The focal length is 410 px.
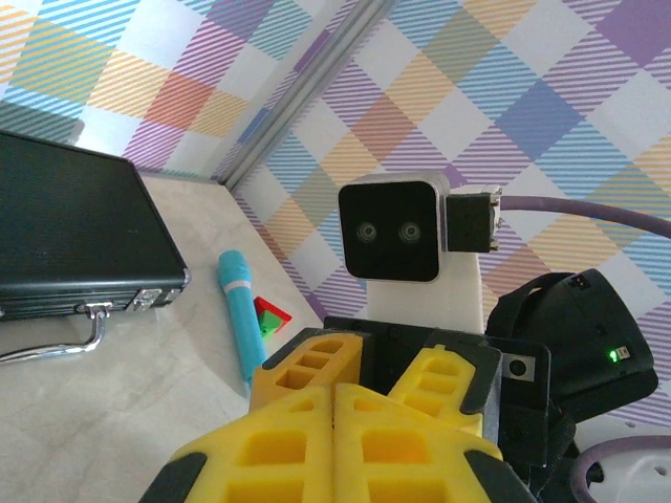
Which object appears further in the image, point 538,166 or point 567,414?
point 538,166

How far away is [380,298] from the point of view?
0.590 feet

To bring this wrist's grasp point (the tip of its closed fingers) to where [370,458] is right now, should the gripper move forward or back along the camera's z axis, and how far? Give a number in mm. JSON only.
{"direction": "back", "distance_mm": 21}

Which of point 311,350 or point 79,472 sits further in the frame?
point 79,472

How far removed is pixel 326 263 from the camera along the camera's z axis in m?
0.798

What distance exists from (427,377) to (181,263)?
410 mm

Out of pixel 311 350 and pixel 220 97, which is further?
pixel 220 97

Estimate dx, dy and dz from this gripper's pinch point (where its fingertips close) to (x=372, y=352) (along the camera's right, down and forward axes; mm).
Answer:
(16, 5, 71)

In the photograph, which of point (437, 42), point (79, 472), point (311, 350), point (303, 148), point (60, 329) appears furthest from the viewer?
point (303, 148)

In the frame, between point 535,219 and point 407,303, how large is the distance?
542 mm

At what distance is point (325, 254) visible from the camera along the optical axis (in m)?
0.798

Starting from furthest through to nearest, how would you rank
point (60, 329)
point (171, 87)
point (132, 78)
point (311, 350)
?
point (171, 87) > point (132, 78) > point (60, 329) > point (311, 350)

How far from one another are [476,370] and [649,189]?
60.3 cm

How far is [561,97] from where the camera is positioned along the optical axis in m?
0.601

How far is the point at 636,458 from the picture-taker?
0.241 meters

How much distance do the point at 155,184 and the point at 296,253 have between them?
0.954 feet

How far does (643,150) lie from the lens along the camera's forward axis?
22.12 inches

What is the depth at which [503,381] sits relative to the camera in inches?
6.20

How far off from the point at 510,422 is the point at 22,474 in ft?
1.138

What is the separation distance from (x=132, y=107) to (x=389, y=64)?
425mm

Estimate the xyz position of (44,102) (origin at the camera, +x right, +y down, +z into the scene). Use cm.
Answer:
(-34.9, -18.4, 49.8)

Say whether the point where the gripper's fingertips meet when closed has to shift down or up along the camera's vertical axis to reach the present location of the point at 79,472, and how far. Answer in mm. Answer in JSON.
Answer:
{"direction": "down", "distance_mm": 141}

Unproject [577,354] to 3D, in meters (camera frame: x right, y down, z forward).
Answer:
(0.121, 0.050, 0.199)

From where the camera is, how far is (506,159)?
643 millimetres

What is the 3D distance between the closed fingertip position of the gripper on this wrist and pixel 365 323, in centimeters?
8.2

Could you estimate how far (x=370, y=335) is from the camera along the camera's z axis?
0.525 ft

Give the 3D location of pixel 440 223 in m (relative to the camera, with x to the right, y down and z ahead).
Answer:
(0.042, -0.011, 0.156)
